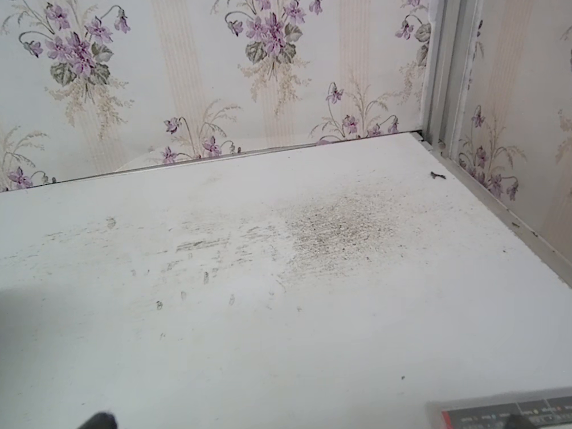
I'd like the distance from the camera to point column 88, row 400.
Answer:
23.4 centimeters
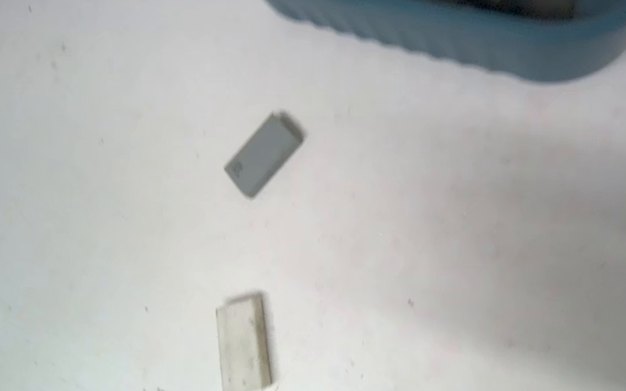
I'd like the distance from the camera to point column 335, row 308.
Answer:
24.1 centimeters
